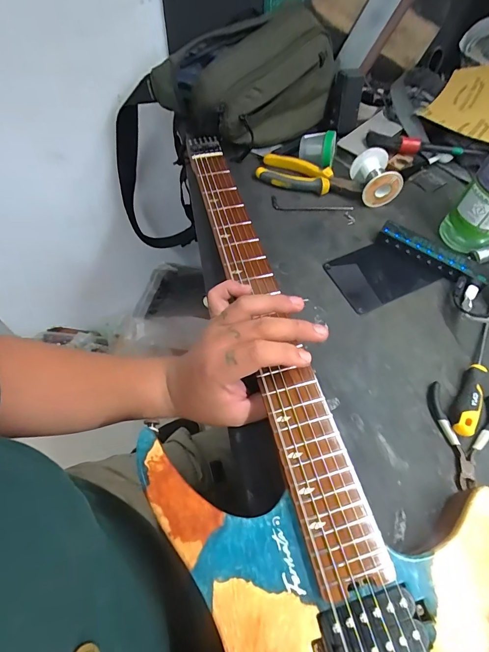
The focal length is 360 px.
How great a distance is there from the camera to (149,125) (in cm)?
61.2

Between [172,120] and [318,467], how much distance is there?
1.838ft

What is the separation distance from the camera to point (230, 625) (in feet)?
0.805

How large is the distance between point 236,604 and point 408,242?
415 mm

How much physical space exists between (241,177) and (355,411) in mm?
359

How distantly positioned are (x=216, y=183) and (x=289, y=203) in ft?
0.360

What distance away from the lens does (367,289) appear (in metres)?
0.439

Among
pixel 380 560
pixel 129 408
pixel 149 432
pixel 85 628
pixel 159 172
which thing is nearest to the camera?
pixel 85 628

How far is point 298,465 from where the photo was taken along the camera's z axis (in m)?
0.289

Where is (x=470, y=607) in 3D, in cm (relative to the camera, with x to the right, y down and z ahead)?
(15.8, 19.7, 25.3)

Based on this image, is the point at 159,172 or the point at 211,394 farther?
the point at 159,172

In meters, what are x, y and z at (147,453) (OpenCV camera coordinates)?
(-0.081, 0.105, 0.300)

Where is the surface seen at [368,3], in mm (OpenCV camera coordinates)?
(182, -472, 529)

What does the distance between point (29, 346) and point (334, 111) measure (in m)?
0.531

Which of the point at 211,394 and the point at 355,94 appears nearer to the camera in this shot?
the point at 211,394

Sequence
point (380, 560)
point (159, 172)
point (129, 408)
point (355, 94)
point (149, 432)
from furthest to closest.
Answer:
point (159, 172) > point (355, 94) > point (129, 408) > point (149, 432) > point (380, 560)

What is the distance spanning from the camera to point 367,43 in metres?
0.537

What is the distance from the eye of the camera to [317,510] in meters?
0.272

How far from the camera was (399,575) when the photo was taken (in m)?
0.260

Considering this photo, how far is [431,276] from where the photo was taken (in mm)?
448

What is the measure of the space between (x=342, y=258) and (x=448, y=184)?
0.746 ft

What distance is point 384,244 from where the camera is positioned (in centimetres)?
46.2

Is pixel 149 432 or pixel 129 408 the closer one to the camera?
pixel 149 432
